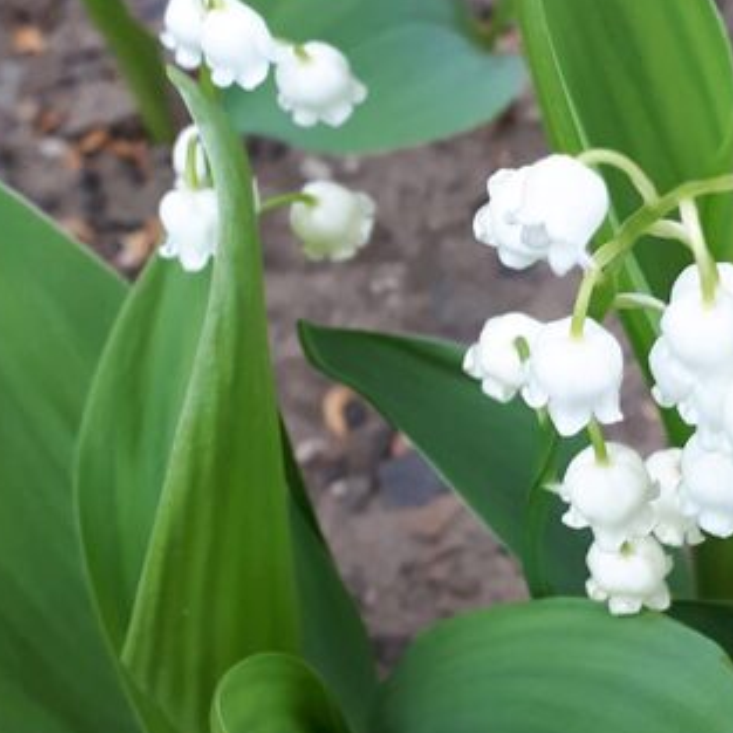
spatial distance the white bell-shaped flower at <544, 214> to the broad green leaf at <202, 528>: 5 centimeters
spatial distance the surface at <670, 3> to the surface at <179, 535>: 9 centimeters
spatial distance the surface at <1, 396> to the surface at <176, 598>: 6 centimeters
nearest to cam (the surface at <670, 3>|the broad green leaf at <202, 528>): The broad green leaf at <202, 528>
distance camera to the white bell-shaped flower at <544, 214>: 20 centimeters
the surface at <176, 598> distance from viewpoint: 23 centimeters
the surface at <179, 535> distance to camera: 23 centimeters
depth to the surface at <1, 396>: 28 centimeters
